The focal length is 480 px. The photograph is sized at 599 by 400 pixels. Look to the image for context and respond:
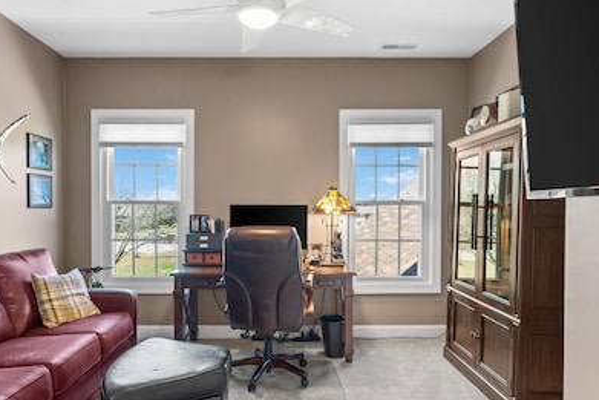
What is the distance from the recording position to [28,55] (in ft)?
12.6

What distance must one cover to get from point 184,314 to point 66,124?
2.13 m

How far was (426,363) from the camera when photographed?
3936mm

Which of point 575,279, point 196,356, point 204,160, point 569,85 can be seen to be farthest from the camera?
point 204,160

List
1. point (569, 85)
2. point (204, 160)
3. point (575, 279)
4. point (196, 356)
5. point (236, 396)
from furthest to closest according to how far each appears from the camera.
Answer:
point (204, 160) → point (236, 396) → point (196, 356) → point (575, 279) → point (569, 85)

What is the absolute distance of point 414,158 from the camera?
4783 millimetres

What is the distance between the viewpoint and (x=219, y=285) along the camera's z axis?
3.75 metres

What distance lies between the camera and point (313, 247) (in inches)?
180

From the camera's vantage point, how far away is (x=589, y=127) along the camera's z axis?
1.23 m

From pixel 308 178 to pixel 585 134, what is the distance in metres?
3.42

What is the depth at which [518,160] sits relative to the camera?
3.08 meters

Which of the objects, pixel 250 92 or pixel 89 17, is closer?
pixel 89 17

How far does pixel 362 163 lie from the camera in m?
4.74

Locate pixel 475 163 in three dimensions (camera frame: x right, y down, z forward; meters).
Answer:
(1.29, -0.26, 3.66)

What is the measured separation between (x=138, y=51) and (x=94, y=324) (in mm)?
2518

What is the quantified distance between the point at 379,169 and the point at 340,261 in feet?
3.33

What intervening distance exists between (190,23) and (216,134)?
1109 mm

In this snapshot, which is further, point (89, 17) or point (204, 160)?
point (204, 160)

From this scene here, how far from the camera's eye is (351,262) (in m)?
4.67

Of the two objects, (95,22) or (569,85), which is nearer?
(569,85)

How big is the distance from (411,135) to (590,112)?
141 inches

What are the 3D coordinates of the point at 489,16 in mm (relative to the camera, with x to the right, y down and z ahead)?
(1403, -1363, 3778)

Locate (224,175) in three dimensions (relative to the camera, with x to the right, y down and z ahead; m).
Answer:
(-0.72, -0.23, 4.54)
